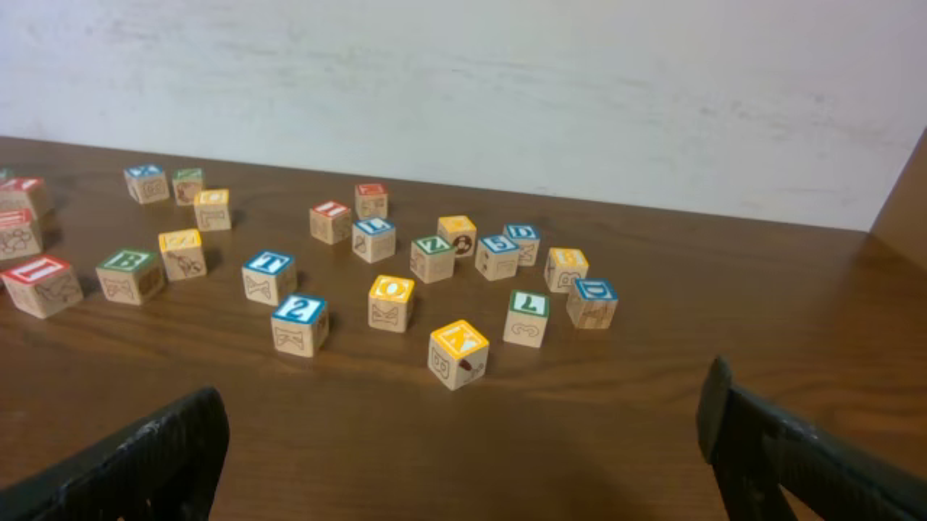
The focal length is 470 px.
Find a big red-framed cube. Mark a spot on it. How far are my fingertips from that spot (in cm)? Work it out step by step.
Where the fingertips would meet: at (458, 431), depth: about 9.5 cm
Big red-framed cube: at (329, 216), depth: about 44.7 cm
Ahead = object depth - fingertip depth = 44.7 - 9.5 = 35.2 cm
Right of the fingertips: about -12.3 cm
Down from the fingertips: about -7.5 cm
Straight-line distance = sqrt(ahead^2 + right^2 + down^2) = sqrt(35.2^2 + (-12.3)^2 + (-7.5)^2) = 38.0 cm
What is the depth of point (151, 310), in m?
0.355
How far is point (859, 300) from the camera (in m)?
0.469
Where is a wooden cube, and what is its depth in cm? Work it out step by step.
Location: (44, 287)
Edges: (30, 260), (56, 312)
Size in the image = sqrt((56 - 30)^2 + (312 - 260)^2) = 58 px
True size: about 4.2 cm
Depth = focal length * true size / size in the image = 470 * 4.2 / 58 = 34.0 cm
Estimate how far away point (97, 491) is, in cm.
6.2
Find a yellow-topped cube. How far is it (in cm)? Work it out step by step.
Location: (458, 346)
Edges: (434, 331), (479, 376)
Size in the image = sqrt((479 - 434)^2 + (376 - 331)^2) = 64 px
True size: about 4.4 cm
Depth = focal length * true size / size in the image = 470 * 4.4 / 64 = 32.3 cm
